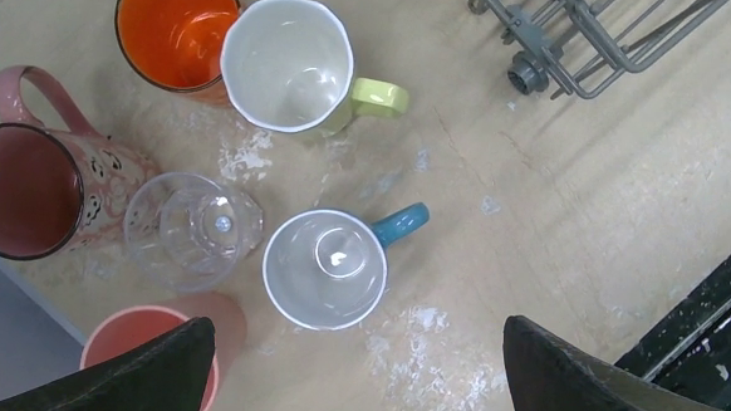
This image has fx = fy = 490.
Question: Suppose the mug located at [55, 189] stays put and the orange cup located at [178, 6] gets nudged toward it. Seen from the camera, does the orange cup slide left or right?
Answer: left

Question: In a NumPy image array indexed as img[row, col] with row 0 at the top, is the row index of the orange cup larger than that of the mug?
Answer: no

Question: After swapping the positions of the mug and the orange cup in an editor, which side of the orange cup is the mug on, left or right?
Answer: right

